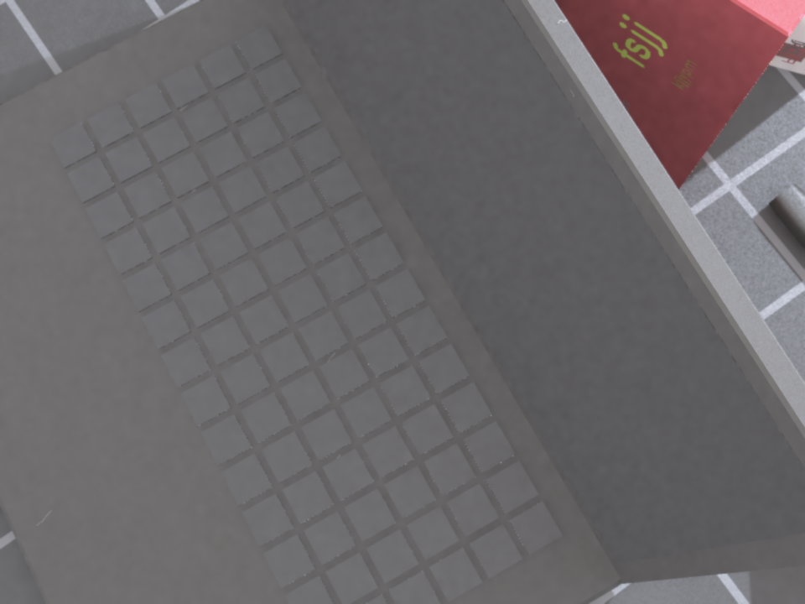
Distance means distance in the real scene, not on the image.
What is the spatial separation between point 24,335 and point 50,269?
0.031 meters

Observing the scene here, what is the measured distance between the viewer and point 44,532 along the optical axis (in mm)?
436

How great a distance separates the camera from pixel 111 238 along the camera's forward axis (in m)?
0.463

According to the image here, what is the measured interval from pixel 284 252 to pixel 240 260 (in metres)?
0.020

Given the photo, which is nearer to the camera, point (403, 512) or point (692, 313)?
point (692, 313)

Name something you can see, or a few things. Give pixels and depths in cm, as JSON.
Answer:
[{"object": "laptop", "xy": [371, 323], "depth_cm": 45.1}]

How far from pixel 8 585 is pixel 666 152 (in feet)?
1.073

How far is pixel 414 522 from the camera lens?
43.2cm

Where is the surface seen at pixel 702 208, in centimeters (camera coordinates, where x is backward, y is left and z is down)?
(-47.1, -13.5, -4.2)

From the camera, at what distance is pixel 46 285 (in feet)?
1.507

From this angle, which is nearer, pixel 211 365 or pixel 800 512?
pixel 800 512

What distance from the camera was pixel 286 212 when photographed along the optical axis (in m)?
0.462

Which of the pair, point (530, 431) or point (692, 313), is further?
point (530, 431)

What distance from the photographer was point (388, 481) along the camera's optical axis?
437 millimetres

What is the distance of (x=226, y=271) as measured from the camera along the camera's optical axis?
0.458 meters

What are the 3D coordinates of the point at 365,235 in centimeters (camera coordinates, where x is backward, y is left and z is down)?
(-45.9, 1.6, -2.9)

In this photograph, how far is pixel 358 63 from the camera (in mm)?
421

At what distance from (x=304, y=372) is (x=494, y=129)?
0.163m
